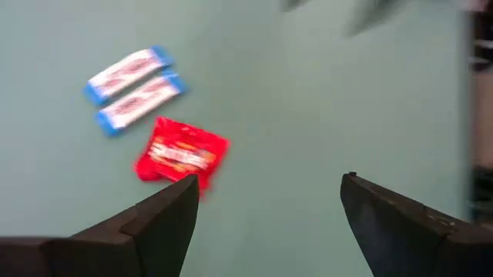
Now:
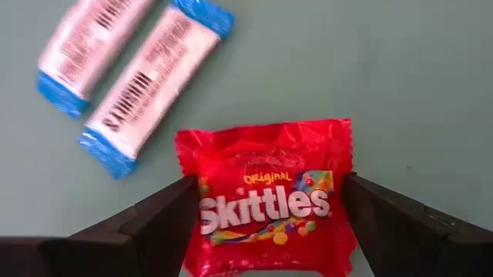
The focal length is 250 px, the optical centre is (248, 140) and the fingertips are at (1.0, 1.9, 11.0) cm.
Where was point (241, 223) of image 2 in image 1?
[168, 157]
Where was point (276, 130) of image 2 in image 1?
[198, 131]
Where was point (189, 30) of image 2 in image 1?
[166, 86]
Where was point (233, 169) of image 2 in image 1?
[174, 137]
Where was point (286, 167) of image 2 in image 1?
[196, 145]
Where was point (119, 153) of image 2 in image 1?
[114, 124]
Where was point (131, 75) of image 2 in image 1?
[134, 95]
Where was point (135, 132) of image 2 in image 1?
[127, 117]
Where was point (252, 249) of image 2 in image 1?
[167, 168]
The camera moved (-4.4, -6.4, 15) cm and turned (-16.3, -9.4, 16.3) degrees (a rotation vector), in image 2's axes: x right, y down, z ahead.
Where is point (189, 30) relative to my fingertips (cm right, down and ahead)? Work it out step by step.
Match in image 1: (166, 86)
Lens distortion: small
Corrected for the turn = (166, 86) rotated by (16.3, 9.4, -16.3) degrees = (181, 32)
Parallax in x = 181 - 189 = -8 px, too small to triangulate
Depth by eye ~ 12.1 cm
Right of the camera = (x - centre x) * depth / focal length = (189 - 248) * 12.1 / 250 = -2.9 cm
Down from the camera = (y - centre y) * depth / focal length = (30 - 140) * 12.1 / 250 = -5.3 cm
From the fingertips = (right, down, depth) - fingertips = (-2.9, -5.3, 12.1) - (1.0, 1.9, 11.0) = (-3.9, -7.2, 1.1) cm
Is that point where the fingertips would close? no
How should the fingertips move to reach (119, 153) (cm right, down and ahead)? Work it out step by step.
Match in image 1: (114, 124)
Lens distortion: small
Corrected for the turn = (114, 124) rotated by (16.3, 9.4, -16.3) degrees = (150, 86)
Parallax in y = 86 - 153 = -67 px
Pixels from centre = 86 - 140 = -54 px
Depth = (focal length * move down - pixels from centre * move ahead) / parallax = (250 * (-6.4) - (-54) * 15) / (-67) = (-1600 - (-810)) / (-67) = -790 / (-67) = 11.8 cm
Right of the camera = (x - centre x) * depth / focal length = (119 - 248) * 11.8 / 250 = -6.1 cm
Down from the camera = (y - centre y) * depth / focal length = (153 - 140) * 11.8 / 250 = 0.6 cm
From the fingertips = (right, down, depth) - fingertips = (-6.1, 0.6, 11.8) - (1.0, 1.9, 11.0) = (-7.1, -1.3, 0.8) cm
Is that point where the fingertips would close? no
